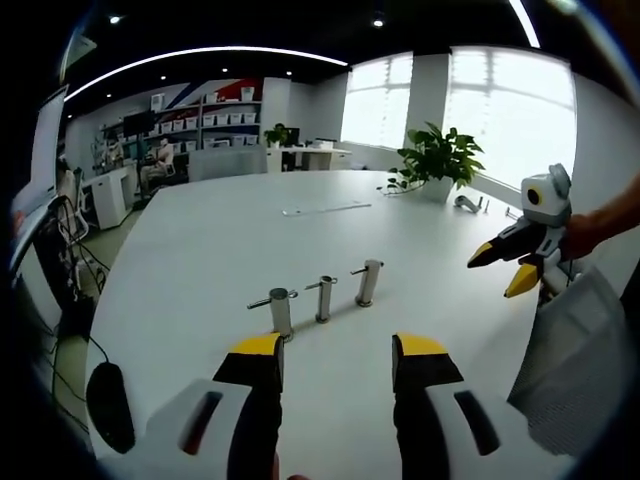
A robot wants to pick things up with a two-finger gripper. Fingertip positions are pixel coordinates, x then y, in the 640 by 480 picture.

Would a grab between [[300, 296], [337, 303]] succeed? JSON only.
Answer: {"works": true}

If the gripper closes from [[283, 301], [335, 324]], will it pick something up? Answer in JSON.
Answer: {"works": false, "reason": "slips"}

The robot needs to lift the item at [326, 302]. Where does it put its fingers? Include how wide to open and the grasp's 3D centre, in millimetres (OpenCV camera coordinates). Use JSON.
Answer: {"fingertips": [[313, 294], [331, 306]], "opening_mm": 28, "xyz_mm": [-13, 64, 236]}

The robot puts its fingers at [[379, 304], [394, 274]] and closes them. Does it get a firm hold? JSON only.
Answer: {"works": false, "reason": "slips"}

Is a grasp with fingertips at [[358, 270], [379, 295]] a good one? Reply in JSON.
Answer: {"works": true}

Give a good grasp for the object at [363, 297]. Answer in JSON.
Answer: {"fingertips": [[357, 269], [384, 294]]}

